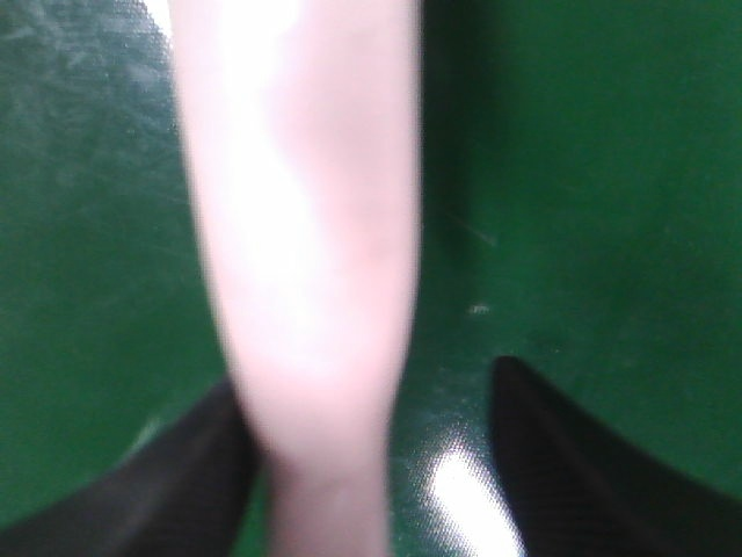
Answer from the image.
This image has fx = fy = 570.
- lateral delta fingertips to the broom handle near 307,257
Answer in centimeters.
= left 1.1
